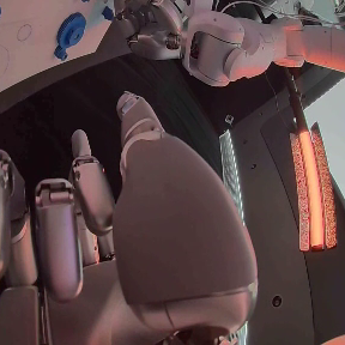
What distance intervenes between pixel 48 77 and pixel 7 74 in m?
0.135

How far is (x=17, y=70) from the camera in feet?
0.482

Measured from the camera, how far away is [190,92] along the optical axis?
2.492 m

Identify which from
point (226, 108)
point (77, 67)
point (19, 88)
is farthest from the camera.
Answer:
point (226, 108)

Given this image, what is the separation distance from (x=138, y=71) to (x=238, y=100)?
1.916m

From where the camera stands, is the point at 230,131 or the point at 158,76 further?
the point at 230,131

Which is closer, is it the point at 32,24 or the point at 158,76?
the point at 32,24

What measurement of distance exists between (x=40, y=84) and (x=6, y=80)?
0.118 metres

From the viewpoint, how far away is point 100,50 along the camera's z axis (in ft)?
1.282

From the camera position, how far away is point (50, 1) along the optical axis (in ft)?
0.398

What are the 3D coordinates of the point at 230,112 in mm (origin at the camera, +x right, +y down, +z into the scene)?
(1019, -799, 2678)

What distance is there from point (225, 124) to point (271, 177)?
1.278m

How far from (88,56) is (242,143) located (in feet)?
7.953

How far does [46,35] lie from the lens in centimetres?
15.8

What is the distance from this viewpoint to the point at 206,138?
243.0cm

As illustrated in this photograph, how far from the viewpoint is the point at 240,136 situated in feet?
8.322

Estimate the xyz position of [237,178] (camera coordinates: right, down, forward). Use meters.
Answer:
(0.842, 0.069, 2.050)

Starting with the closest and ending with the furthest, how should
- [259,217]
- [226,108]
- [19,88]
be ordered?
[19,88] < [259,217] < [226,108]

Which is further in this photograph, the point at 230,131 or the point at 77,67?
the point at 230,131

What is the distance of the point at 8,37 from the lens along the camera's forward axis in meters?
0.097

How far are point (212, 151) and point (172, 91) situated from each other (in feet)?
3.212

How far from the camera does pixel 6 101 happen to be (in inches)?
6.69

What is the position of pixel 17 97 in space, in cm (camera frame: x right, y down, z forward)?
(-28.6, -11.7, 19.6)
